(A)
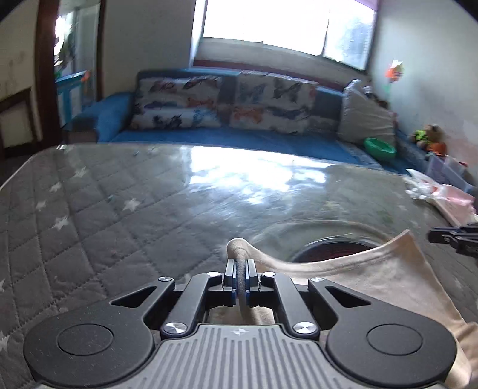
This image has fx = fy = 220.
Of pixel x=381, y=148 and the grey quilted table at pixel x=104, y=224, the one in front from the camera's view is the grey quilted table at pixel x=104, y=224.
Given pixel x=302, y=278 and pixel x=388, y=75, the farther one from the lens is pixel x=388, y=75.
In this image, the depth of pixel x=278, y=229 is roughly 258 millimeters.
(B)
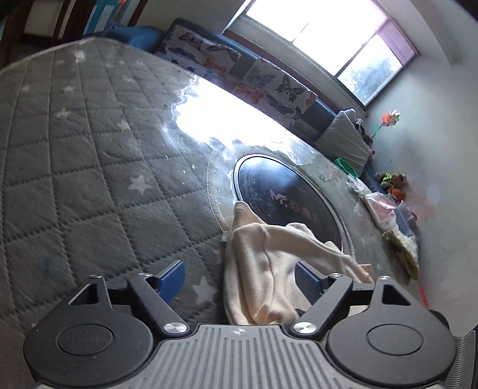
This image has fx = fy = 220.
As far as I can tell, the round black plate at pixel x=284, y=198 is 353 millimeters from the camera.
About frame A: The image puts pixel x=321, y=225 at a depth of 275 millimeters.
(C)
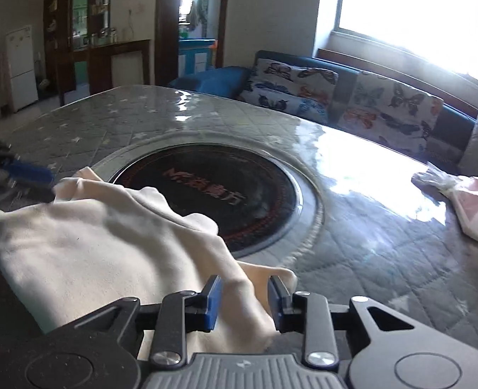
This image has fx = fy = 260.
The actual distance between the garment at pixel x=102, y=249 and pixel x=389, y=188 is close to 373 millimeters.
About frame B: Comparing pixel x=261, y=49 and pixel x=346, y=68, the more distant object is pixel x=346, y=68.
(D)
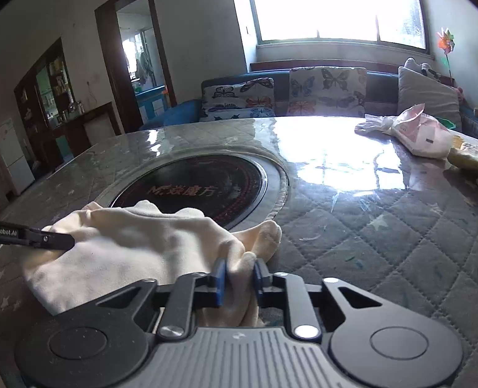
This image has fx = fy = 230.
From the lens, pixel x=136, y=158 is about 464 millimeters away.
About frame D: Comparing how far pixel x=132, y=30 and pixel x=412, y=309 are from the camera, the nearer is pixel x=412, y=309.
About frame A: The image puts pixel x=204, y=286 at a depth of 92 millimeters.
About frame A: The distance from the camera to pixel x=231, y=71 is 1456 millimeters.
